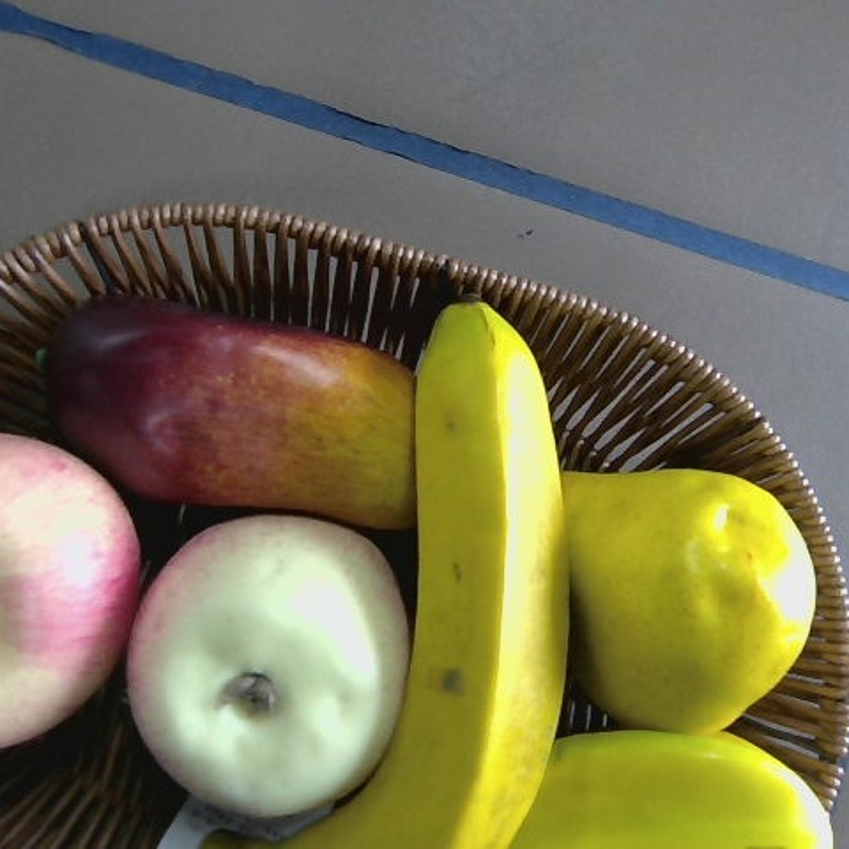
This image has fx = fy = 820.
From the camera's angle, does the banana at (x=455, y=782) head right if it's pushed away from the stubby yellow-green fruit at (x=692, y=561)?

no

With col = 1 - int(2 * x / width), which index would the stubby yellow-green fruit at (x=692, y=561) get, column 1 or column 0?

column 0

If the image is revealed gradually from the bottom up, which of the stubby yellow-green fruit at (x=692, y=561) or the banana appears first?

the banana

